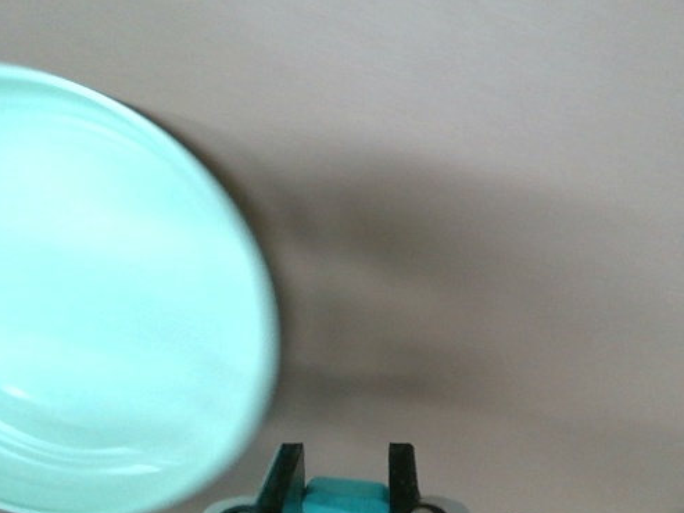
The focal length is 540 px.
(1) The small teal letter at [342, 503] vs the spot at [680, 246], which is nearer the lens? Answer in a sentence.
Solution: The small teal letter at [342, 503] is closer.
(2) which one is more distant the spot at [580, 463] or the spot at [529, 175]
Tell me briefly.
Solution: The spot at [580, 463].
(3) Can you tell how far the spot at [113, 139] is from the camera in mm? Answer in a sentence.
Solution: That's 223mm.
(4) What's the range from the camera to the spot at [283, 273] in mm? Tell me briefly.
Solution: Looks like 239mm.
